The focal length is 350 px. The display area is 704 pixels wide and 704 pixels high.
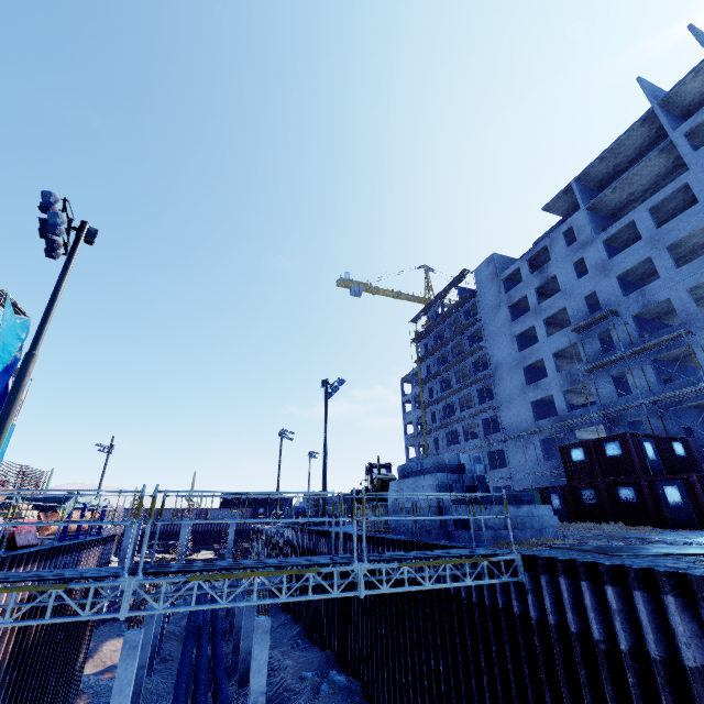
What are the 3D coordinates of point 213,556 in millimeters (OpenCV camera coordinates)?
(-17501, 25869, 44625)

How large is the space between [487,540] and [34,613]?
1461 cm

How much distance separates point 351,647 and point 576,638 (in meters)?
13.4

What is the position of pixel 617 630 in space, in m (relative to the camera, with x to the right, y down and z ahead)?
(4.66, 4.90, 6.18)

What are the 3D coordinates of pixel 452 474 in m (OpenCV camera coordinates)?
(3.86, 4.70, 13.48)

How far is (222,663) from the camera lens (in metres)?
18.2

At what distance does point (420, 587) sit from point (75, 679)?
19.9 m

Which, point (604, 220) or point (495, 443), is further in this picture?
point (495, 443)

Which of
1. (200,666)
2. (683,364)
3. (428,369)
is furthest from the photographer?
(428,369)

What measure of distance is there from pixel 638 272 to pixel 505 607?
34.3 m

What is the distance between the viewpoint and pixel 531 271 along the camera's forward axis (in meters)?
43.9

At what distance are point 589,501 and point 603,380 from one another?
42.1 feet

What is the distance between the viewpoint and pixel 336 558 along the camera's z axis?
7621 mm

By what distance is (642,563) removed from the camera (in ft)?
21.7

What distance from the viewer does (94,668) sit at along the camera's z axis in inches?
894

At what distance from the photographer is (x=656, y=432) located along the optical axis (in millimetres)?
26594

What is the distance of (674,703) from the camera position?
5348 millimetres

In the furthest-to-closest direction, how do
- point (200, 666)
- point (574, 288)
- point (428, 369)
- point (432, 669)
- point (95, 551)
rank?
point (428, 369) → point (574, 288) → point (200, 666) → point (95, 551) → point (432, 669)

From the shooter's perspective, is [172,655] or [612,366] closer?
[172,655]

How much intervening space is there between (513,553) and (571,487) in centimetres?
1976

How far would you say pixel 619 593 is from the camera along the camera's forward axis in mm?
6297

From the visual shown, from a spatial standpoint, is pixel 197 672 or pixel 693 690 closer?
pixel 693 690

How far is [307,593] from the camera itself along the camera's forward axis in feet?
78.6
